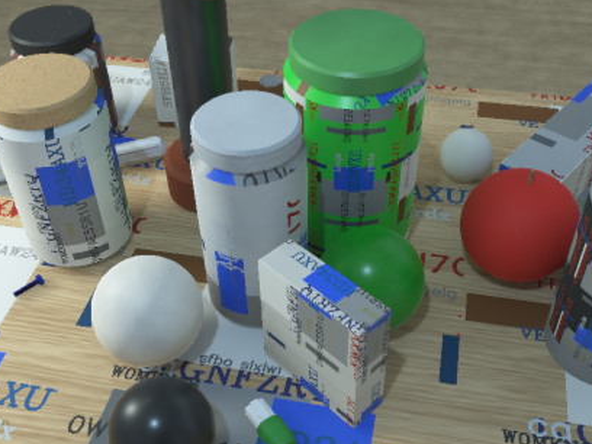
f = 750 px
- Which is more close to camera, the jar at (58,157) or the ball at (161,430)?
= ball
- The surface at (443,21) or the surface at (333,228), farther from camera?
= surface at (443,21)
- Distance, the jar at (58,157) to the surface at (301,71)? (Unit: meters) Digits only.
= 0.156
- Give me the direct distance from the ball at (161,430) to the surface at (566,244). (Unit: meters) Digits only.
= 0.270
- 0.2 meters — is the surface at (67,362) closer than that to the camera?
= nope
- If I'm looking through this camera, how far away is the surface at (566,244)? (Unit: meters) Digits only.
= 0.468
